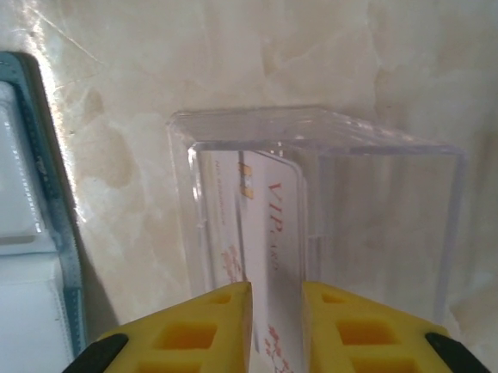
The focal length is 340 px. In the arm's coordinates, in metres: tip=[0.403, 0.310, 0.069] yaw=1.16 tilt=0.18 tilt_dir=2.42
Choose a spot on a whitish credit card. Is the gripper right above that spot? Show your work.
Whitish credit card: at (279, 227)
Where the gripper would land: (275, 274)
Error right in the image ≈ 0.002 m
Error up in the image ≈ 0.016 m
Image right, in the arm's axes = (cos(yaw), sin(yaw)) = (cos(1.16), sin(1.16)) = (0.399, 0.917)
Image up, in the arm's axes = (-sin(yaw), cos(yaw)) = (-0.917, 0.399)
Move = error right · image right + error up · image up = 0.002 · (0.399, 0.917) + 0.016 · (-0.917, 0.399) = (-0.014, 0.008) m
Target = tip + move = (0.403, 0.310) + (-0.014, 0.008) = (0.389, 0.318) m
Distance to move = √((-0.014)² + 0.008²) = 0.016 m
Lined up (within 0.02 m)? 0.016 < 0.02, so yes
